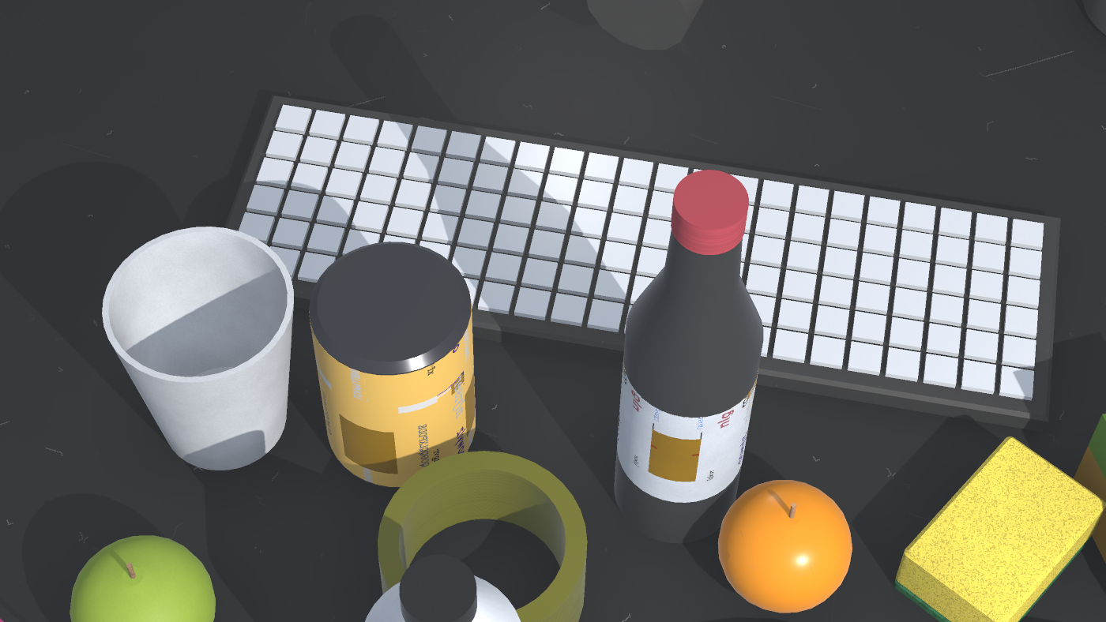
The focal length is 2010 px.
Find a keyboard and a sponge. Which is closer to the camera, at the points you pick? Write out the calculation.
Keyboard: at (603, 237), depth ≈ 105.6 cm
Sponge: at (999, 540), depth ≈ 93.1 cm
Depths: 93.1 < 105.6
Answer: sponge
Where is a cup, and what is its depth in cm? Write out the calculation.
Location: (202, 331)
Opposite edges: (158, 236), (276, 441)
Size in pixels = √((276 - 158)² + (441 - 236)²) = 237 px
Real size ≈ 11.8 cm
Depth = focal length × real size / size in pixels = 2010 × 11.8 / 237 = 100.1 cm
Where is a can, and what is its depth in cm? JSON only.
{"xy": [394, 360], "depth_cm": 89.5}
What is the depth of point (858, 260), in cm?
104.9
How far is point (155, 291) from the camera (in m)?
0.961
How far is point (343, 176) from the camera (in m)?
1.074
